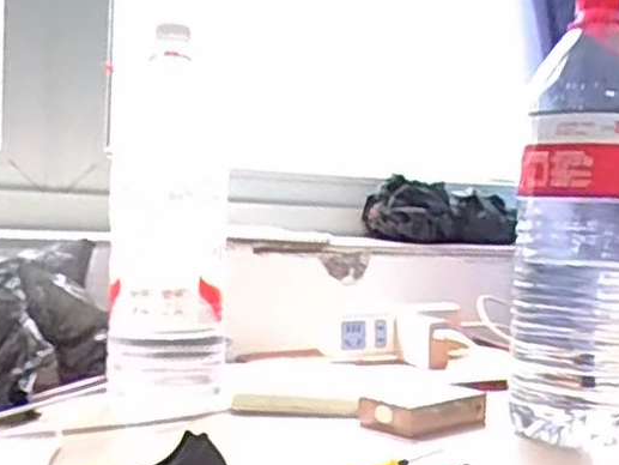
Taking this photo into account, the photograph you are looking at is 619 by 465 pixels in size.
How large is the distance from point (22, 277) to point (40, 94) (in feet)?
1.150

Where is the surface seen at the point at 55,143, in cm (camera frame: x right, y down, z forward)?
(-28.1, -9.9, 98.8)

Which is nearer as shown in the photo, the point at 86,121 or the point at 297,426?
the point at 297,426

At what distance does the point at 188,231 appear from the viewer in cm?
67.6

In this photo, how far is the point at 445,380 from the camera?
0.861m

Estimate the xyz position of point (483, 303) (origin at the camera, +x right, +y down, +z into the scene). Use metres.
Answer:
(0.190, 0.078, 0.938)

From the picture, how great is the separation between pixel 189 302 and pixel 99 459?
0.133m

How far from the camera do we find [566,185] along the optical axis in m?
0.593

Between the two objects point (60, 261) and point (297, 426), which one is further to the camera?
point (60, 261)

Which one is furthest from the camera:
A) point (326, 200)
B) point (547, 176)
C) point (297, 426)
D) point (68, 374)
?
point (326, 200)

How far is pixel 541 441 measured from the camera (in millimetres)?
611

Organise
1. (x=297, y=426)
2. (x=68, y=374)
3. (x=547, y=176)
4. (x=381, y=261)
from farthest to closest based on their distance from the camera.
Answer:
(x=381, y=261) > (x=68, y=374) > (x=297, y=426) > (x=547, y=176)

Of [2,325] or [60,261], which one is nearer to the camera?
[2,325]

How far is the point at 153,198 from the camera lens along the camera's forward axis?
67.8 centimetres

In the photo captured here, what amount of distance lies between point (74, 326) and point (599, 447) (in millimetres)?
455

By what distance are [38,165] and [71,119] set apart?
64 millimetres

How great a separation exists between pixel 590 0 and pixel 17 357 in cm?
49.7

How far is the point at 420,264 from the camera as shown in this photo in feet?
3.389

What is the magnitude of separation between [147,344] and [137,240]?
0.266ft

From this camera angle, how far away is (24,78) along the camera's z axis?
3.240 ft

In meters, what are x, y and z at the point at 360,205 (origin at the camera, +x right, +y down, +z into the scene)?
(0.068, -0.035, 1.140)

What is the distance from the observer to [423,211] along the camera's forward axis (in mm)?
1058

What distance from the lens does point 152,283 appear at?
2.173 ft
